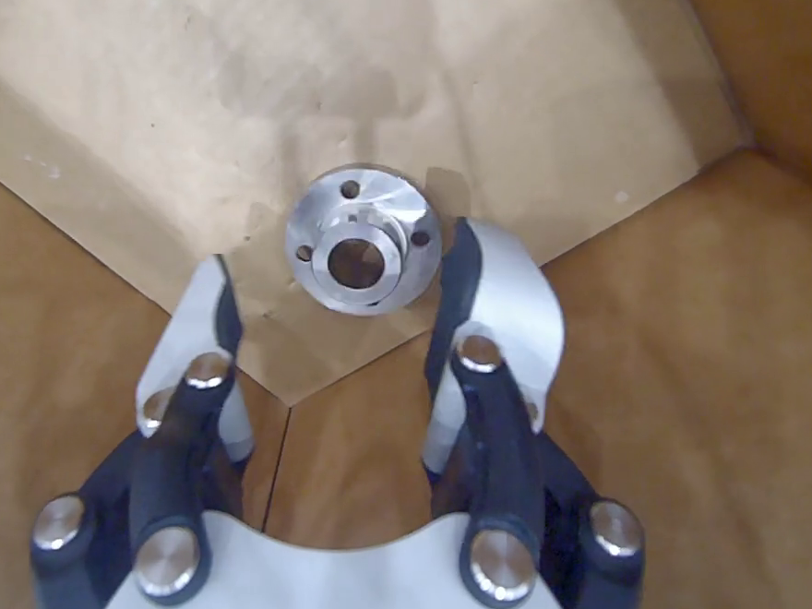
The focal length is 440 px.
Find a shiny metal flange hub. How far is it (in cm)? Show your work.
Location: (363, 244)
Opposite edges: (286, 241), (441, 241)
Size in pixels = 441 - 286 = 155 px
Real size ≈ 5.4 cm
Depth = focal length · real size / size in pixels = 440 · 5.4 / 155 = 15.3 cm
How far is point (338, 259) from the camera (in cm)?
14.8
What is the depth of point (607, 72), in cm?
12.7
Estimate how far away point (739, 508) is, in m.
0.08
